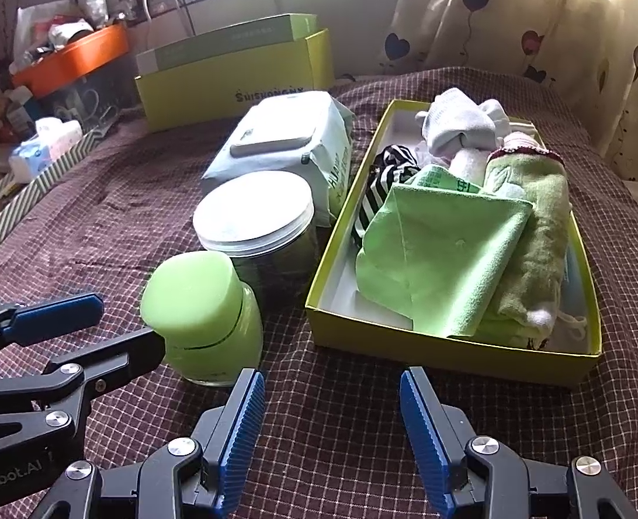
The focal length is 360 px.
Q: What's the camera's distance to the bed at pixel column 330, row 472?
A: 146 millimeters.
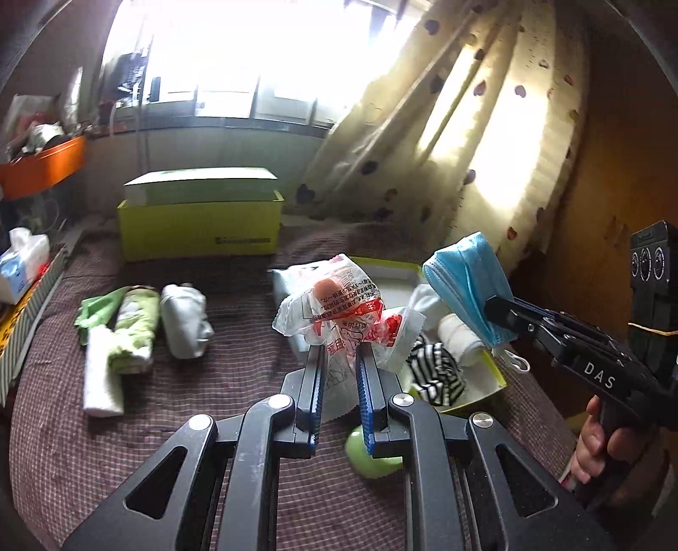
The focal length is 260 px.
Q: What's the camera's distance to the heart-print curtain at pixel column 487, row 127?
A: 526 millimeters.
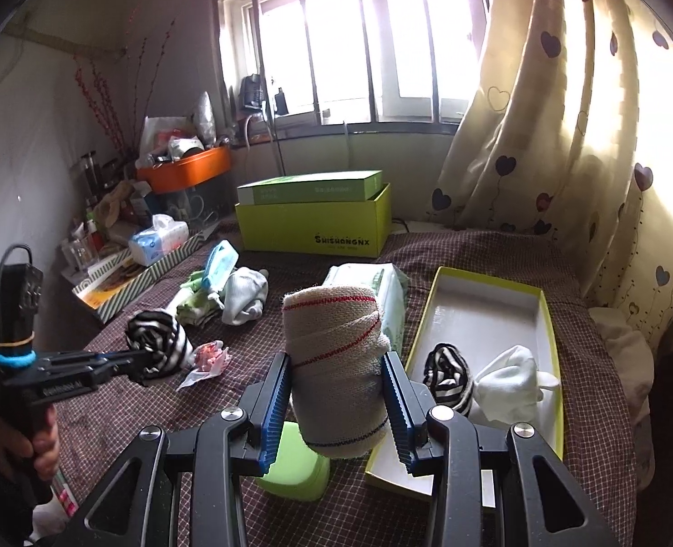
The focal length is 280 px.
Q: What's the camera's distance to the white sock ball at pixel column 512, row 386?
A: 186 millimeters.
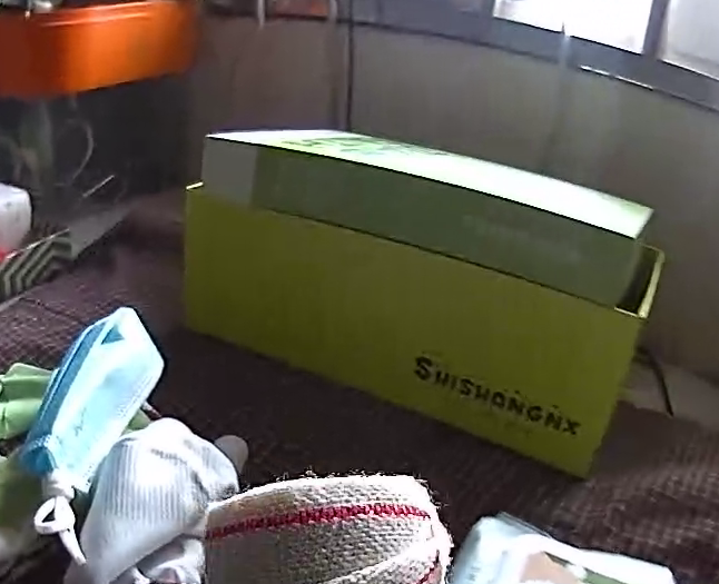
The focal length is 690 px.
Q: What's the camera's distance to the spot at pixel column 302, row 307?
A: 394 millimeters.
